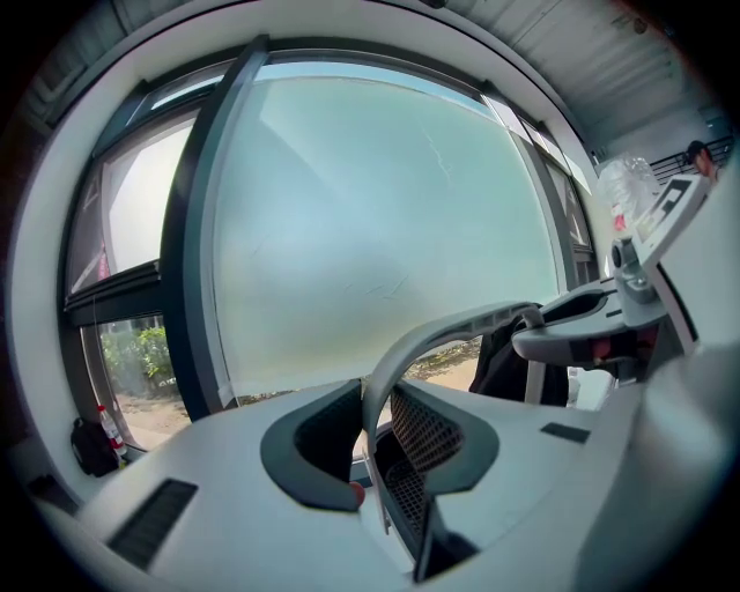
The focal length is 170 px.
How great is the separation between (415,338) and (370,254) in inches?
15.61

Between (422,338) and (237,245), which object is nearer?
(422,338)

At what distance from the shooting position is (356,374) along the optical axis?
1.458 feet

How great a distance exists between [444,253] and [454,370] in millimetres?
1128

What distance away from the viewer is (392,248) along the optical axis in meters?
0.49

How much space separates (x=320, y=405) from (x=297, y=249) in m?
0.43

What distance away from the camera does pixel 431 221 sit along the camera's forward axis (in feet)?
1.74

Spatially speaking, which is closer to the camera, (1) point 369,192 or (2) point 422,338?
(2) point 422,338

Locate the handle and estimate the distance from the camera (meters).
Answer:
(445, 335), 0.104 meters

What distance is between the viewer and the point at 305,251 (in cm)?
43.4

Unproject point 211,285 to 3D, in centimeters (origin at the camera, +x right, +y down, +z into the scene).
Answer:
(-41.4, -2.2, 35.6)

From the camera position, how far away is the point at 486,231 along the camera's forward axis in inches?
23.36

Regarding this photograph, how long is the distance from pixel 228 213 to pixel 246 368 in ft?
1.40

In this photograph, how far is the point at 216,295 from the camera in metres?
0.37

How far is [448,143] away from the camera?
584 millimetres

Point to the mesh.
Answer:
[421, 435]

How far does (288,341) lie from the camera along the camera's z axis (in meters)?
0.41

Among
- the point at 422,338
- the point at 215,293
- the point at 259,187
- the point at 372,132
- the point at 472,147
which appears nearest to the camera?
the point at 422,338

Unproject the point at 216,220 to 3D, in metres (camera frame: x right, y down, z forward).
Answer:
(-0.436, -0.207, 0.374)
